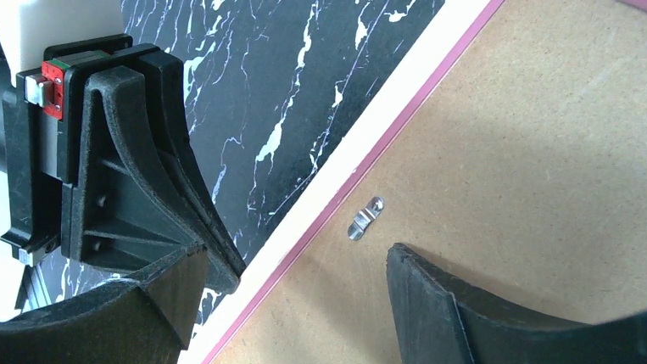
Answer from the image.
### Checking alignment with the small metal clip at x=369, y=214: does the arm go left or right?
right

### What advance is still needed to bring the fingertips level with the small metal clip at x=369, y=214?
2.0 cm

